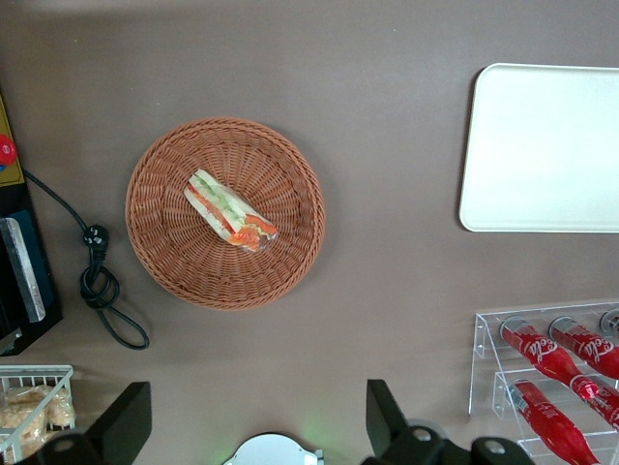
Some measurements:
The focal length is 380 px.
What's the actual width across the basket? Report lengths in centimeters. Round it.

Around 29 cm

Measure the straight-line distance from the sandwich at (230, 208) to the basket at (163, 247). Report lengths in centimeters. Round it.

Around 13 cm

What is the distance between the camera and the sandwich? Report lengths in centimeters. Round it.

Around 54 cm

